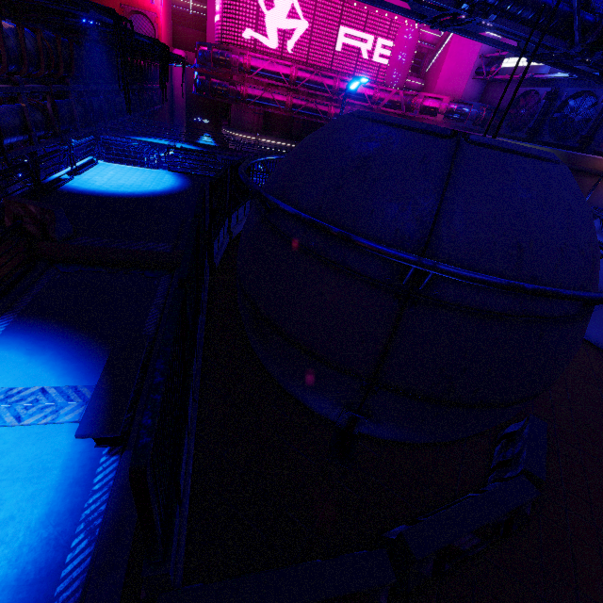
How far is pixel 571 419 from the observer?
725 cm

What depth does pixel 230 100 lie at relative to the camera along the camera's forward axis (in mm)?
32719

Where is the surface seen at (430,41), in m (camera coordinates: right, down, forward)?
(15.13, -30.54, 35.47)

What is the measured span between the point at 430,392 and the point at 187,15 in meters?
71.3

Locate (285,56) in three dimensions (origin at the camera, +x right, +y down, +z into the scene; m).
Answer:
(-1.79, -26.66, 32.75)

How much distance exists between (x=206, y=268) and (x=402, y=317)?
662cm

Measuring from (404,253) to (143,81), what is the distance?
137 feet

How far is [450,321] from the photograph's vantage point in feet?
13.3

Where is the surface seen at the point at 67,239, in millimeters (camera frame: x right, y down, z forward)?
(-6759, -1781, 8703)

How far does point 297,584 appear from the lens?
10.4 feet

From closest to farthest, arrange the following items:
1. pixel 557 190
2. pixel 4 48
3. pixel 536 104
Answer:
pixel 557 190 → pixel 4 48 → pixel 536 104

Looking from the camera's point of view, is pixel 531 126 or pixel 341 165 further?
pixel 531 126

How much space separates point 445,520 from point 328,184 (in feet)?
16.3

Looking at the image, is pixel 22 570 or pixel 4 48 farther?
pixel 4 48

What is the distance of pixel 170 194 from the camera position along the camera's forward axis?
44.5 ft

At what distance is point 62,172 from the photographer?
1295cm

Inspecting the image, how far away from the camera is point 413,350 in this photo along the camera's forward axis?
4.22 meters

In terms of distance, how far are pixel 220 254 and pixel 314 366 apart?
6.59 meters

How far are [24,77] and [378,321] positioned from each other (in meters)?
22.3

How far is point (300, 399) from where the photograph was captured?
605cm

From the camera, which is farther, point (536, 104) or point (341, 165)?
point (536, 104)

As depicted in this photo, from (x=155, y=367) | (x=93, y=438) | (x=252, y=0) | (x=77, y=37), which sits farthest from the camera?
(x=252, y=0)

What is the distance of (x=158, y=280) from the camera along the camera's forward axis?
355 inches
